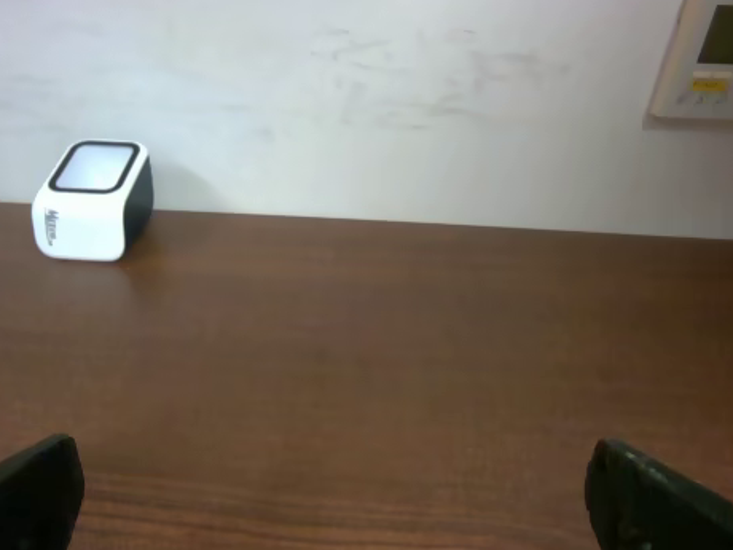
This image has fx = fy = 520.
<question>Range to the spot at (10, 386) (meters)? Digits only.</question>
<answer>0.338</answer>
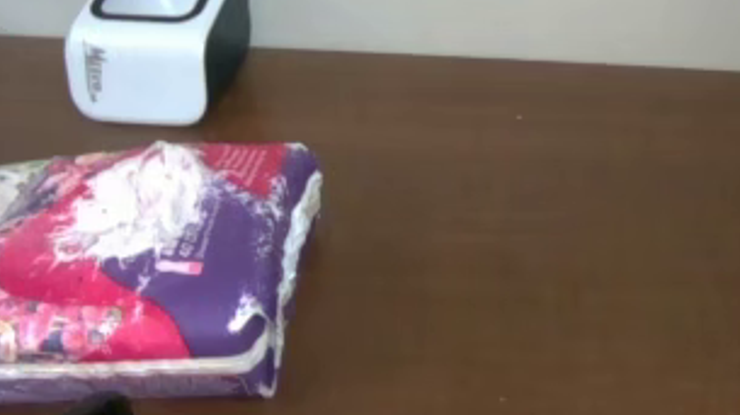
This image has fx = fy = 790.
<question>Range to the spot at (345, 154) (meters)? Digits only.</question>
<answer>0.502</answer>
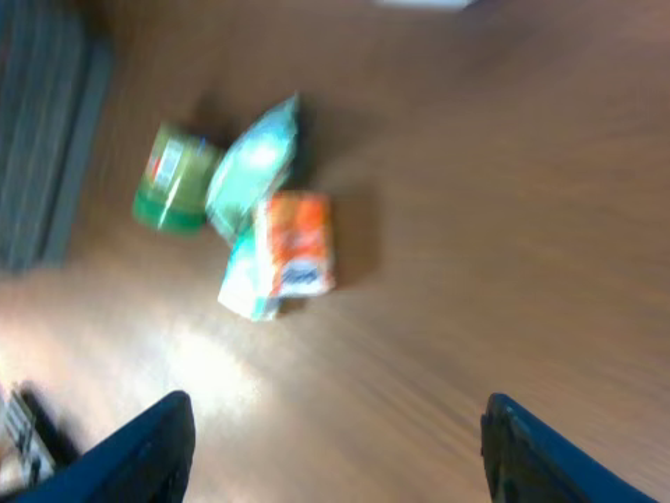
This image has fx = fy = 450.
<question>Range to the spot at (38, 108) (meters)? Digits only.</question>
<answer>0.545</answer>
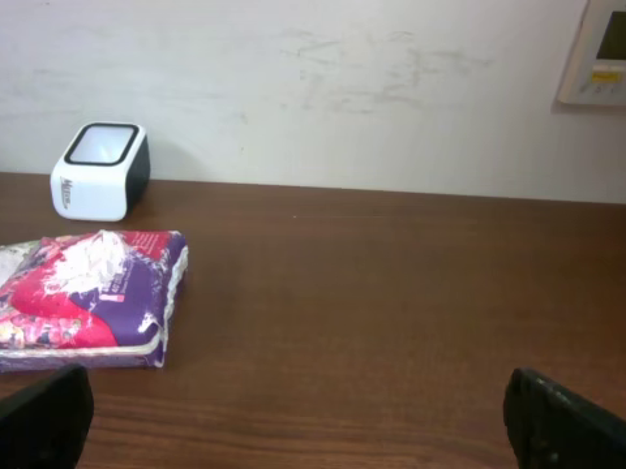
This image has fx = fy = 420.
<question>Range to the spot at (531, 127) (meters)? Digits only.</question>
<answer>0.601</answer>
